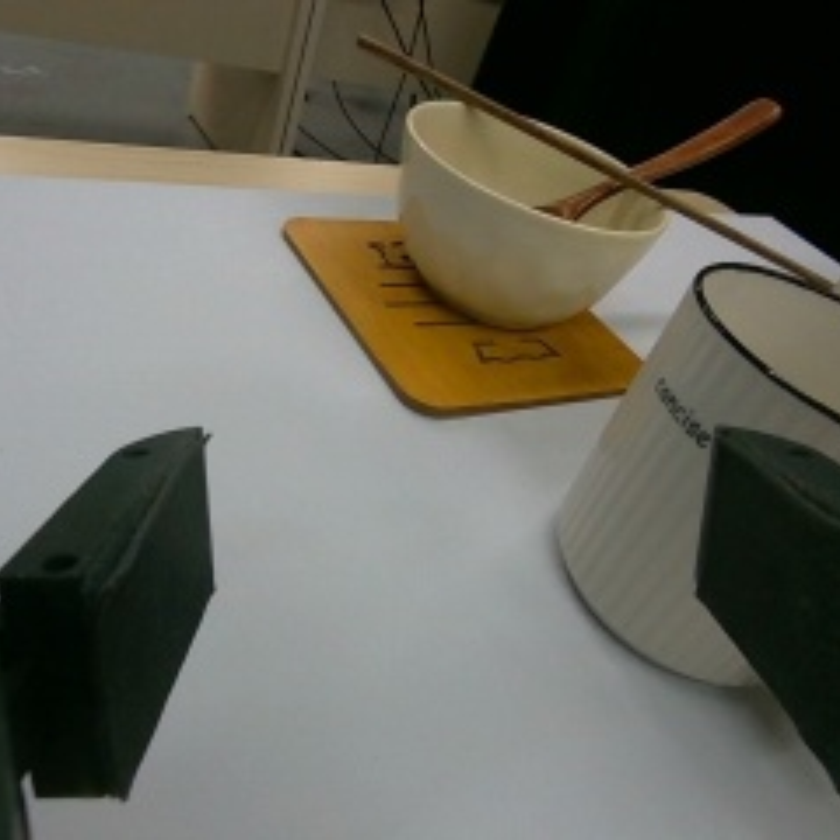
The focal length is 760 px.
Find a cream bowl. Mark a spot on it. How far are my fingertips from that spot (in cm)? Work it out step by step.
Where the fingertips would meet: at (463, 465), depth: about 11.2 cm
Cream bowl: at (523, 267), depth: about 29.8 cm
Ahead = object depth - fingertip depth = 29.8 - 11.2 = 18.6 cm
Right of the fingertips: about 4.1 cm
Down from the fingertips: about -6.7 cm
Distance = sqrt(ahead^2 + right^2 + down^2) = sqrt(18.6^2 + 4.1^2 + (-6.7)^2) = 20.2 cm
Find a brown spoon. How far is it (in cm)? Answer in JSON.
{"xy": [757, 113], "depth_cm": 35.4}
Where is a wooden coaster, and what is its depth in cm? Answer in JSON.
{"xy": [460, 365], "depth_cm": 30.6}
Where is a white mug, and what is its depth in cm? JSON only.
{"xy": [754, 372], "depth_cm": 17.2}
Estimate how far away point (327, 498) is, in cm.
23.4
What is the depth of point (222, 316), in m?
0.290
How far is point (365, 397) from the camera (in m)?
0.279
